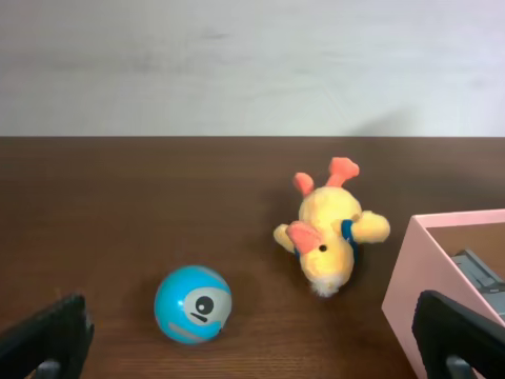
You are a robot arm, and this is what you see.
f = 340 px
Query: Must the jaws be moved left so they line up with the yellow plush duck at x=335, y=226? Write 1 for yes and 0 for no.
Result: 0
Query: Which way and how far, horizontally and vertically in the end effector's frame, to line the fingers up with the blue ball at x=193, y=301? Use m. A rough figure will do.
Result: 0.04 meters to the left, 0.10 meters down
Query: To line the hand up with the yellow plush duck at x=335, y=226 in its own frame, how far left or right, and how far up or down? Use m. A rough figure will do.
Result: 0.08 meters to the right, 0.10 meters down
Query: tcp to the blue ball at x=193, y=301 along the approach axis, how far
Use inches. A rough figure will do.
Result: 4 inches
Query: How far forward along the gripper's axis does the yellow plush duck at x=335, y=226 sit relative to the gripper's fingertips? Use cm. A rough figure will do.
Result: 21 centimeters
